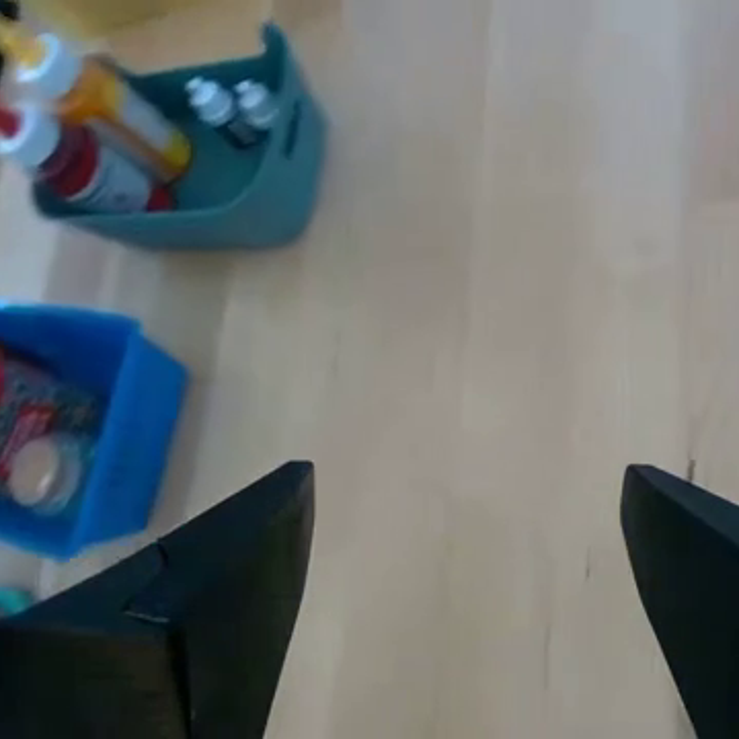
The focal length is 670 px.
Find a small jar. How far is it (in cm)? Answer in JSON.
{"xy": [50, 462], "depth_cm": 30.3}
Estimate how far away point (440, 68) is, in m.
0.353
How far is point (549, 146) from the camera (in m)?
0.320
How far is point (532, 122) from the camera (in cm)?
32.6
